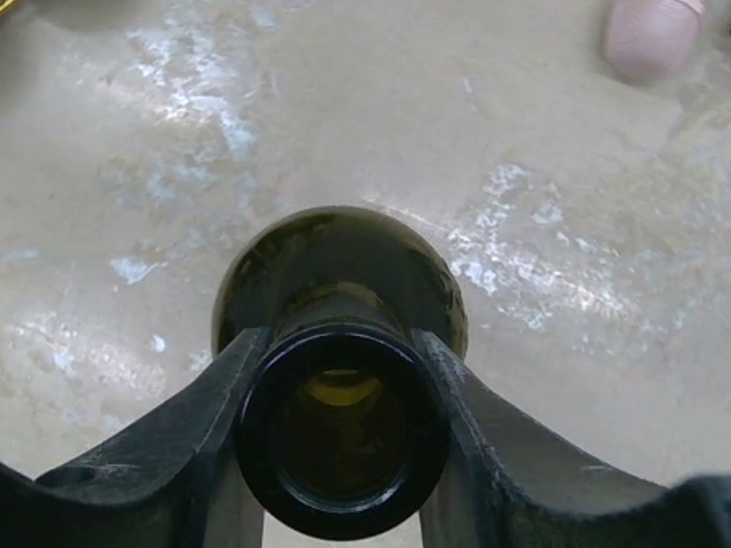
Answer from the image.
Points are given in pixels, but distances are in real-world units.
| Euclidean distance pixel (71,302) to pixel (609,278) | 12 in. |
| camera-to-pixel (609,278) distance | 16 in. |
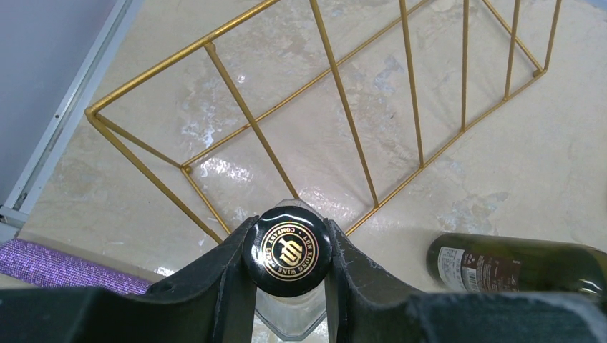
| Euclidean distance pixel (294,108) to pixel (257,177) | 4 in. |
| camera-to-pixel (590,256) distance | 9 in. |
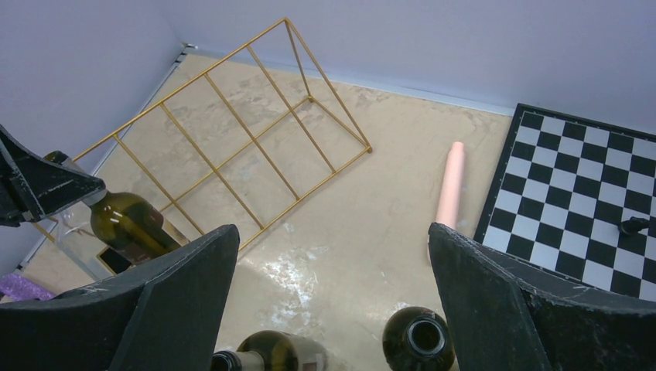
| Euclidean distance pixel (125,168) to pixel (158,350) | 32 in. |
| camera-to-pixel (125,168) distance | 30 in. |
